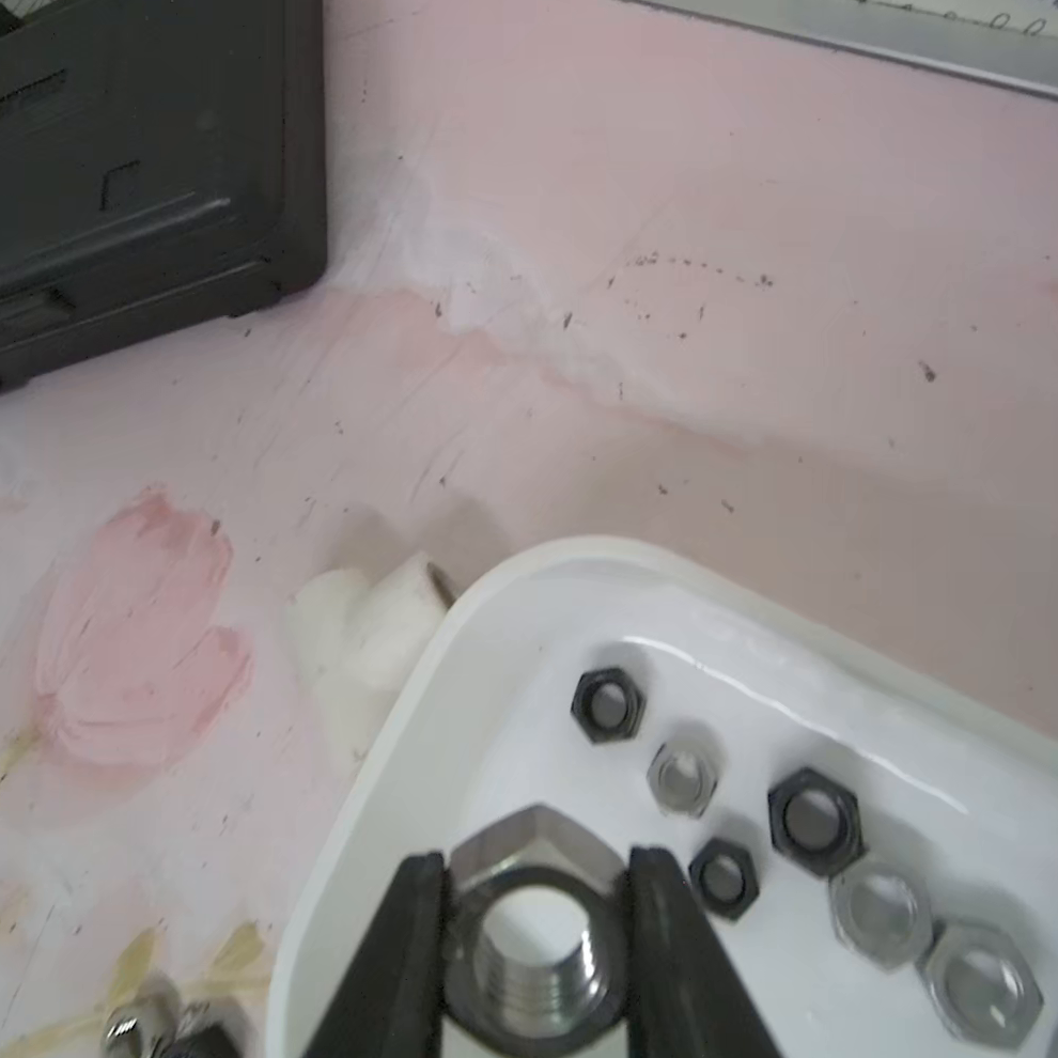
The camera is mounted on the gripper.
> How wide must the gripper open to fit around the silver nut located at [976, 968]?
25 millimeters.
> how far away is the silver nut located at [976, 968] from the camera in this shot
186 millimeters.
